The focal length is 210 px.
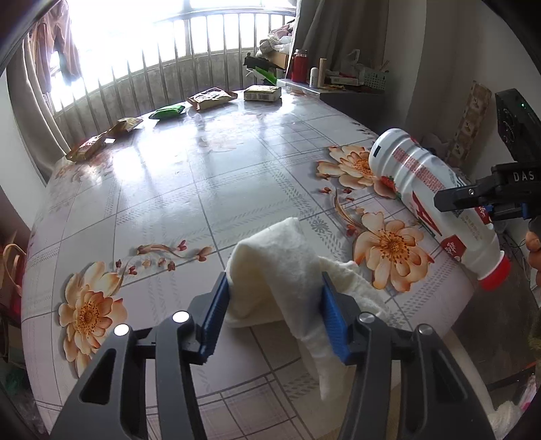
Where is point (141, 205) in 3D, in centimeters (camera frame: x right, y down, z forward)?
(-14.1, -2.5, 19.6)

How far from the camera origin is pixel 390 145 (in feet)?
0.558

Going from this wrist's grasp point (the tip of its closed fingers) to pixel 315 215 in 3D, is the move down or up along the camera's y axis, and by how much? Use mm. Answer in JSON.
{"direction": "up", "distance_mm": 46}

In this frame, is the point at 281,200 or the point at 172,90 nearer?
the point at 281,200

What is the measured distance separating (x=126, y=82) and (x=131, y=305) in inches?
81.59

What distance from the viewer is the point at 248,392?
3.75 inches

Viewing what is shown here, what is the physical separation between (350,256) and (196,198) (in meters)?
0.154

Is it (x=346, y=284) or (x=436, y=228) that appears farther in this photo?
(x=436, y=228)

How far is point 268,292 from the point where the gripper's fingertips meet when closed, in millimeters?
23

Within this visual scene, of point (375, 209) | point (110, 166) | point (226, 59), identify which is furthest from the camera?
point (226, 59)

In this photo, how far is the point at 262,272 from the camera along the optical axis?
0.101m

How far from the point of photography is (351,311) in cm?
7.9

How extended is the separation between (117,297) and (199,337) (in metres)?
0.116

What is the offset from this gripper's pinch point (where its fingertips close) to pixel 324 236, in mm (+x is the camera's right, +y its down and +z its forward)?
(45, -28, 38)

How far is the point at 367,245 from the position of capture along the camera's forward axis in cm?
16.3

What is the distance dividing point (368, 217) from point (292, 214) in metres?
0.073

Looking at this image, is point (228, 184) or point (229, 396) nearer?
point (229, 396)

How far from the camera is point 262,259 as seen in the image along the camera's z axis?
0.325 feet

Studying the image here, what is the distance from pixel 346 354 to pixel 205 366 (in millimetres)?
90

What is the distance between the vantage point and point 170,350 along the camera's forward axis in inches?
2.20

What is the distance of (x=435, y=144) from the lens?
40.84 inches

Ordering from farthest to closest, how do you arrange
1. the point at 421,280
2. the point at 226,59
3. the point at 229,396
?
1. the point at 226,59
2. the point at 421,280
3. the point at 229,396

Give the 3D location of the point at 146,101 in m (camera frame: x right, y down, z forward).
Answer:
(-1.144, -1.174, 1.406)

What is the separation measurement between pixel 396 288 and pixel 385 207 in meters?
0.091

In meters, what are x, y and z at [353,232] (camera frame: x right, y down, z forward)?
(0.073, 0.004, 0.172)

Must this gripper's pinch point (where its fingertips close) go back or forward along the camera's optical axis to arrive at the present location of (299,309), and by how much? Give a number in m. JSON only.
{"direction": "back", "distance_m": 0.033}

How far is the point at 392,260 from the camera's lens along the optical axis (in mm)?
152
